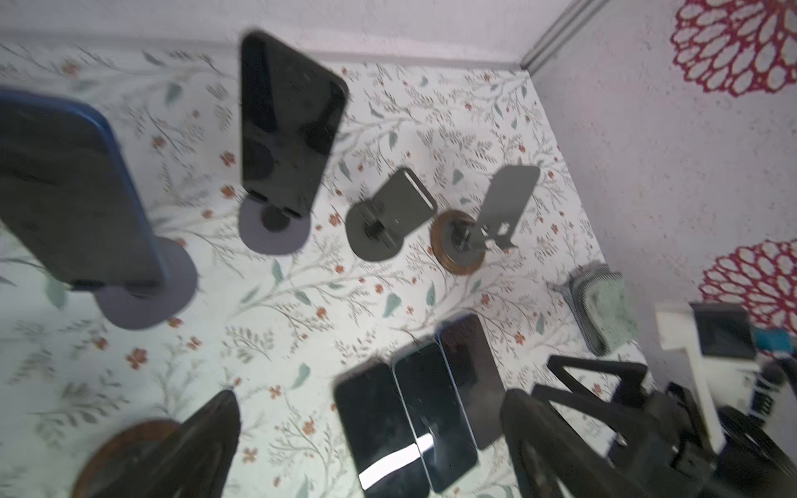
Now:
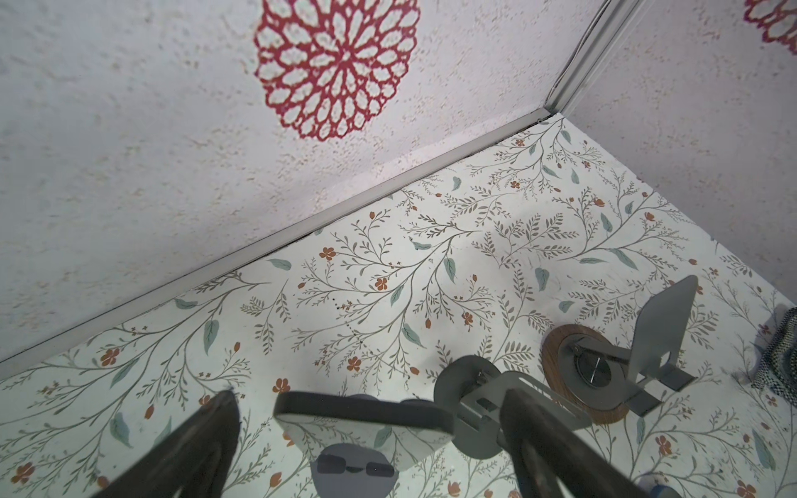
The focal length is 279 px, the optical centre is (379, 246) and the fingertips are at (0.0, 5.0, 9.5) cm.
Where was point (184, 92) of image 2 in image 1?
out of view
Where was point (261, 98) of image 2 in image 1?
out of view
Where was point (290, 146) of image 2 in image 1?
out of view
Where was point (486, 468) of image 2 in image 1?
[366, 267]
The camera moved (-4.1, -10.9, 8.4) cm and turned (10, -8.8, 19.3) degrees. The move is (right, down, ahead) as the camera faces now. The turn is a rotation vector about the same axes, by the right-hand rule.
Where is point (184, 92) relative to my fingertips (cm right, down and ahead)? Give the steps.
In image 1: out of view, so can't triangulate
Estimated depth ≈ 19.9 cm
Right of the camera ≈ -13.9 cm
Down from the camera ≈ -10.3 cm
From the fingertips = (right, down, depth) - fingertips = (-13.9, -10.3, 19.9) - (0.0, 5.0, 9.5) = (-13.9, -15.3, 10.4) cm
Is that point where the fingertips would close? no
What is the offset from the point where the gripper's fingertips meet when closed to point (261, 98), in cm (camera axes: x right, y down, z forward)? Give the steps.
In image 1: out of view, so can't triangulate
Estimated depth ≈ 23.5 cm
Right of the camera ≈ -9.9 cm
Down from the camera ≈ -11.7 cm
From the fingertips = (right, down, depth) - fingertips = (-9.9, -11.7, 23.5) - (0.0, 5.0, 9.5) = (-9.9, -16.7, 14.0) cm
Is that point where the fingertips would close? no
